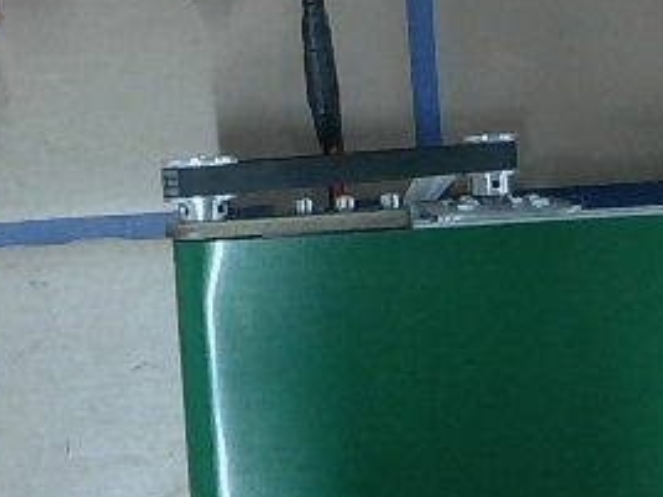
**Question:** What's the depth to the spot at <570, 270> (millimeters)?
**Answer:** Looks like 379 millimeters.

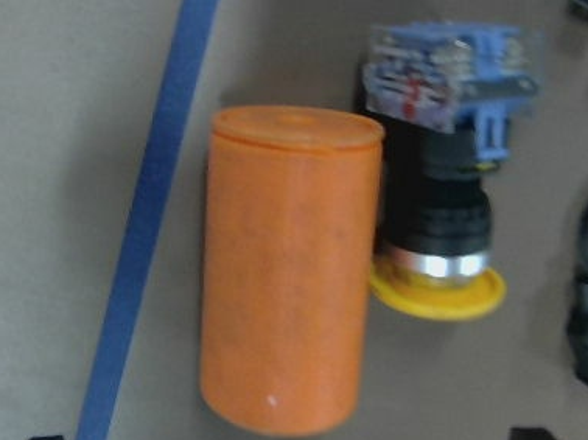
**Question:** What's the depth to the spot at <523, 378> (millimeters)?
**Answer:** Looks like 256 millimeters.

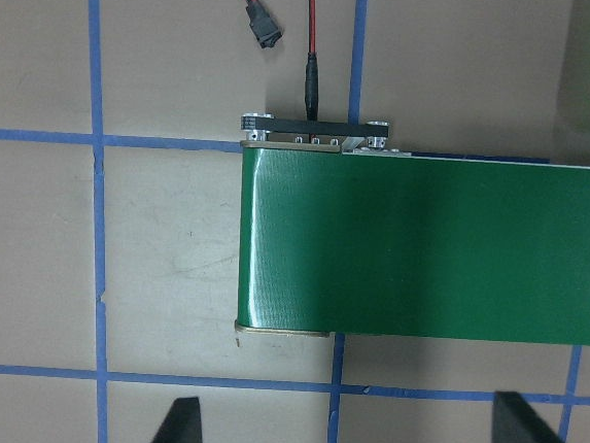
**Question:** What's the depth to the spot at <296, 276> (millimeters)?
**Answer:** Looks like 394 millimeters.

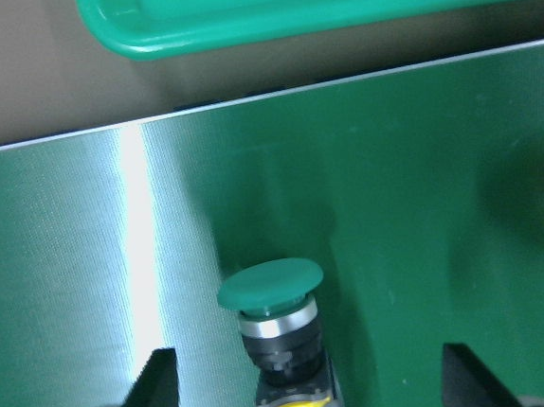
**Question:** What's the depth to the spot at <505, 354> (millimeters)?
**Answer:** Looks like 176 millimeters.

